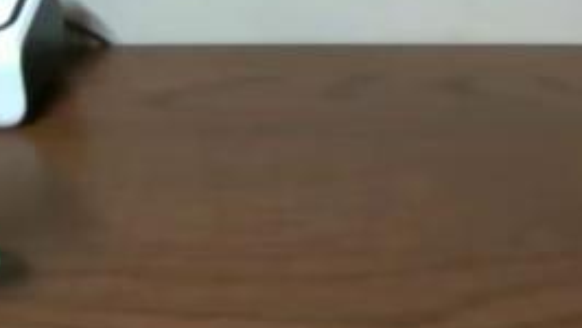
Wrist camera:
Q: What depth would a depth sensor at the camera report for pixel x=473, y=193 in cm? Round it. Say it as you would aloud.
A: Forty-one centimetres.
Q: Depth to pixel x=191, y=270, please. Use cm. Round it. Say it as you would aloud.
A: Thirty-seven centimetres.
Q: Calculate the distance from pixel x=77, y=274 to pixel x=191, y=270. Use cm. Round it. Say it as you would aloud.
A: Six centimetres.
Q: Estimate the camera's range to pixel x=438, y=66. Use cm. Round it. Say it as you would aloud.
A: Fifty-six centimetres.
